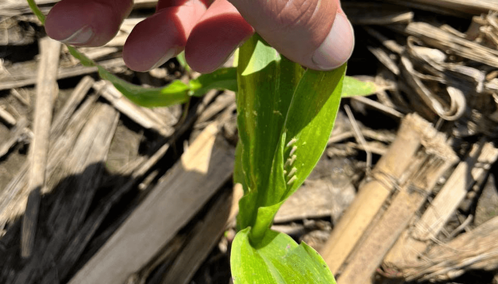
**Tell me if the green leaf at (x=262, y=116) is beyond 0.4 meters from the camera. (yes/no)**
no

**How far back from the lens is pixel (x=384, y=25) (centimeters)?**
28.9 centimeters

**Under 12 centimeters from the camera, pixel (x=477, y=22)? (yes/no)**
no

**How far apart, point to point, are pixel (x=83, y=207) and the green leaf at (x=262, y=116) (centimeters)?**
8.7 centimeters

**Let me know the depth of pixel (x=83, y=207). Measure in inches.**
10.6 inches

